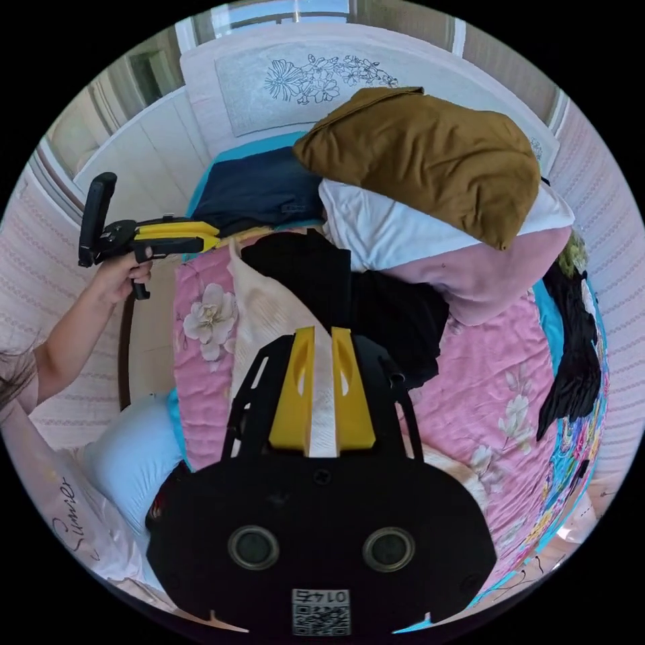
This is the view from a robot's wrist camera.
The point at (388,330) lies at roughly 22.3 centimetres from the camera.
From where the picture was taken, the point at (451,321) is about 27.8 centimetres away.
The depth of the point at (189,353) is 27.7 centimetres.
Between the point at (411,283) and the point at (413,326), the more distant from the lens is the point at (411,283).
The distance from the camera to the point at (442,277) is 22.3 centimetres.
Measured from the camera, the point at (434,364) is 19.9 centimetres away.
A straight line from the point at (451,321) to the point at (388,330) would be 15.0 centimetres long.
